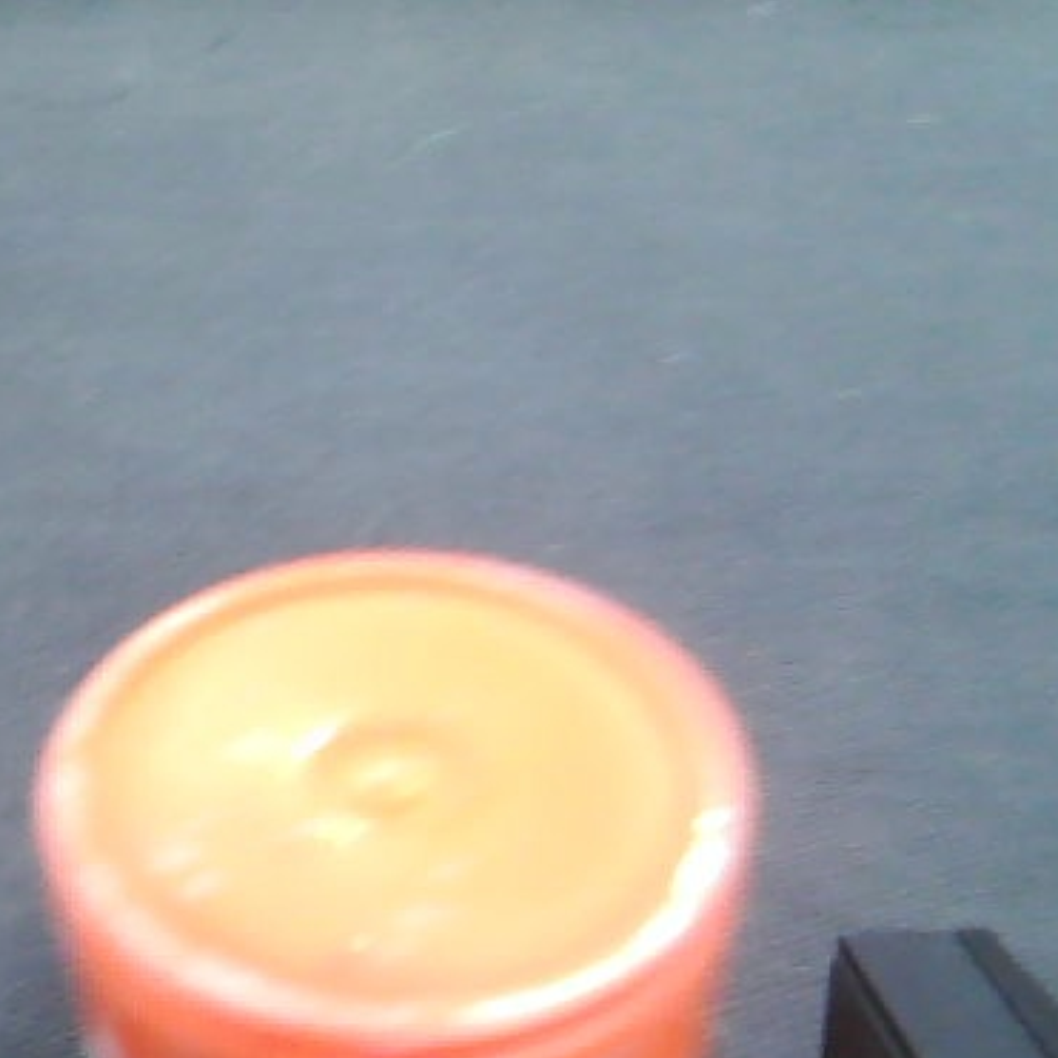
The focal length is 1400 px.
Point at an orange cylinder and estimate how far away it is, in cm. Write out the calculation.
Position in the image: (392, 822)
Opposite edges: (72, 958), (725, 958)
Size in the image = 725 - 72 = 653 px
Actual size ≈ 4.2 cm
Depth = focal length × actual size / size in the image = 1400 × 4.2 / 653 = 9.0 cm
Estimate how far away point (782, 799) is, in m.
0.21
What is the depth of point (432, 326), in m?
0.32
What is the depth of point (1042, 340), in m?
0.33
